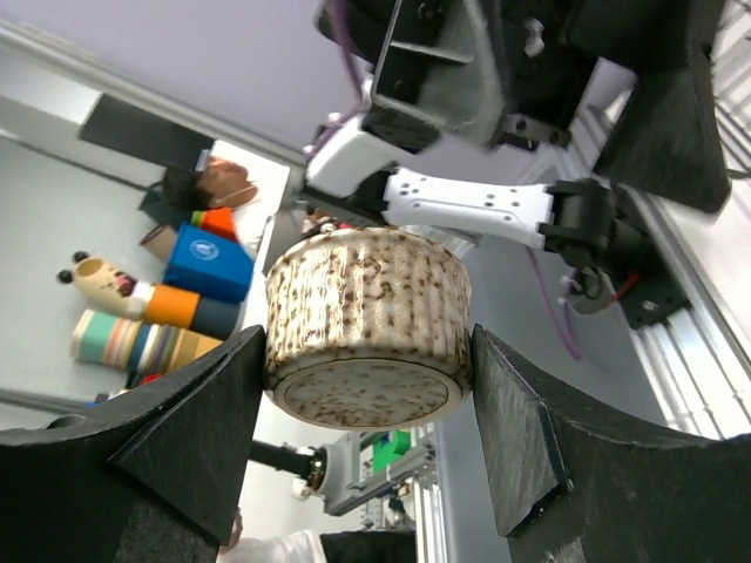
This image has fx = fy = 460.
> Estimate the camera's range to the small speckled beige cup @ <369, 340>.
0.118 metres
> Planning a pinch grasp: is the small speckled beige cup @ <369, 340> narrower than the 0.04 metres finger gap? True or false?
False
